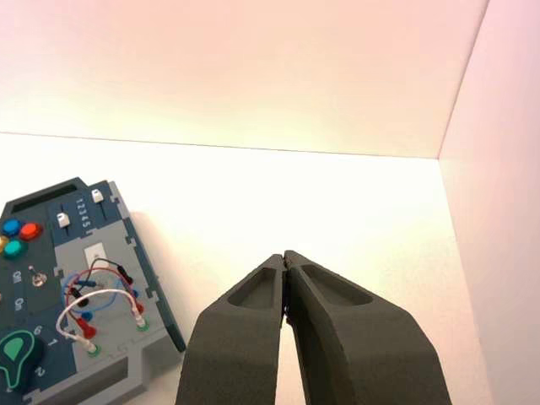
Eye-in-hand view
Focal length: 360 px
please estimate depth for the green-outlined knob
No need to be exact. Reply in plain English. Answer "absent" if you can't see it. Around 0.36 m.
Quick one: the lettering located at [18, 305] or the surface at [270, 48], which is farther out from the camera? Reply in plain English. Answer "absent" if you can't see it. That would be the surface at [270, 48].
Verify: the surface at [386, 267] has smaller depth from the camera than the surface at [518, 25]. nope
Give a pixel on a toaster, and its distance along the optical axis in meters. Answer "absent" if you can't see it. absent
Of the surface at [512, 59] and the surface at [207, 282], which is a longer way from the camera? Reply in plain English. My answer is the surface at [207, 282].
